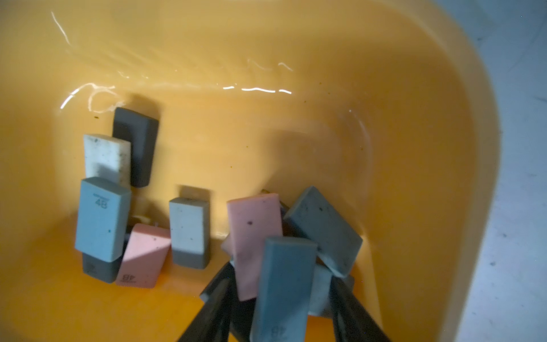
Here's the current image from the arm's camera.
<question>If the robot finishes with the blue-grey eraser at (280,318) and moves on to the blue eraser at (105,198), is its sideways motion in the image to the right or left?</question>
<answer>Left.</answer>
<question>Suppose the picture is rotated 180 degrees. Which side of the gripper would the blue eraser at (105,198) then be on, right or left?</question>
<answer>Right.</answer>
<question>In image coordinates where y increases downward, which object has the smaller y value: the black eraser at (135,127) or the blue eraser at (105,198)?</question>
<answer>The black eraser.</answer>
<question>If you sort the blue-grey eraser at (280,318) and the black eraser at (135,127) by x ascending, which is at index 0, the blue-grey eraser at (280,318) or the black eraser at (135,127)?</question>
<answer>The black eraser.</answer>
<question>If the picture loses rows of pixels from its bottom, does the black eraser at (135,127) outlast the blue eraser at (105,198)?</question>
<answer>Yes.</answer>
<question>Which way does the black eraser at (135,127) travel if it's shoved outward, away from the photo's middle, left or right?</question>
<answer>Left.</answer>
